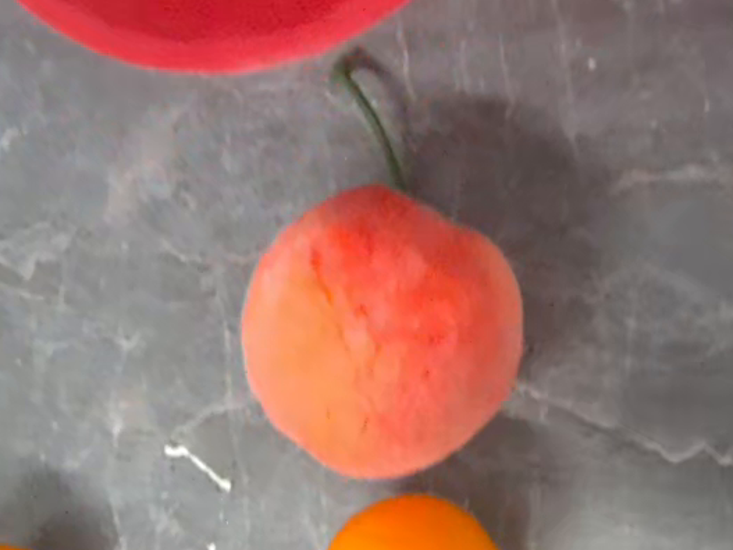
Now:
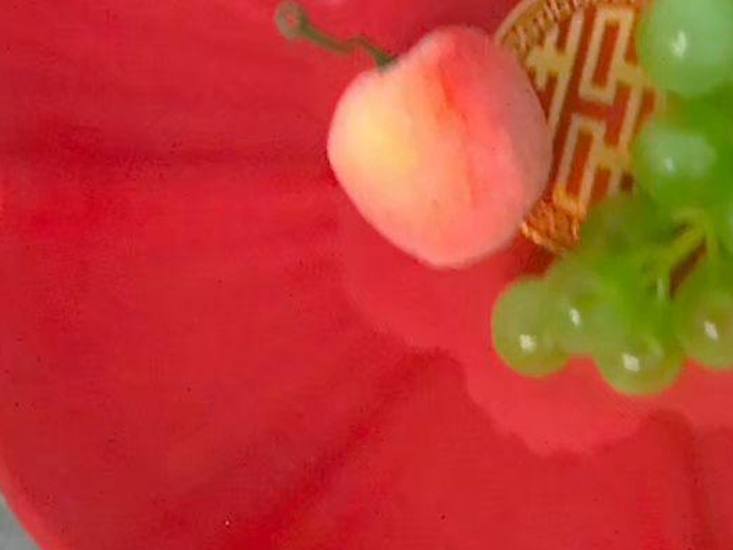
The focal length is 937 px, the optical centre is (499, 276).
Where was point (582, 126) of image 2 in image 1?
out of view
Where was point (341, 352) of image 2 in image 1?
out of view
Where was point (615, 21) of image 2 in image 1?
out of view
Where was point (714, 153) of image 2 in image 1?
out of view
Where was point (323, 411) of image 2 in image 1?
out of view
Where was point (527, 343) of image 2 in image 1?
out of view
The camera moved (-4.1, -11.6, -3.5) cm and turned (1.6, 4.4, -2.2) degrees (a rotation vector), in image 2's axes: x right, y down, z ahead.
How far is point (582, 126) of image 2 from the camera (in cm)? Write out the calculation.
In image 1: out of view, so can't triangulate
Estimated depth ≈ 20.4 cm
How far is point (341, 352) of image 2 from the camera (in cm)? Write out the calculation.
In image 1: out of view, so can't triangulate
Estimated depth ≈ 20.7 cm
